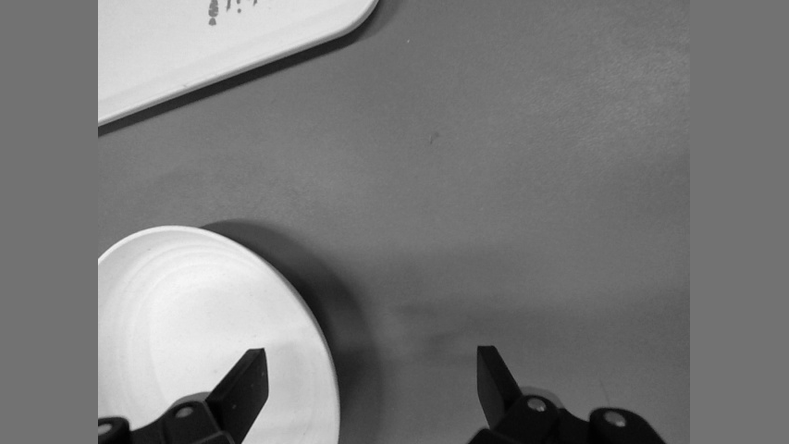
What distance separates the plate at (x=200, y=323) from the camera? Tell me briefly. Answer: Estimated at 9.0 inches.
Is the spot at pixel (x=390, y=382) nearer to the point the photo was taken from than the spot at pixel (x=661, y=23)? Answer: no
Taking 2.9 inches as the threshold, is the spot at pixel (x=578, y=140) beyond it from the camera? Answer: yes
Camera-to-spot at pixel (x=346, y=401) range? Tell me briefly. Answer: 8.4 inches.
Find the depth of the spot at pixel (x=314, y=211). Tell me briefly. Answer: 8.2 inches, roughly.
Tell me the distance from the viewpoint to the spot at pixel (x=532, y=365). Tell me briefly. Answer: 7.3 inches, roughly.
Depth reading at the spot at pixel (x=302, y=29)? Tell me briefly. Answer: Estimated at 7.7 inches.
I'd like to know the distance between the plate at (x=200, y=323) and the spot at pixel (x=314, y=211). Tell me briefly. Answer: Around 4.3 inches.
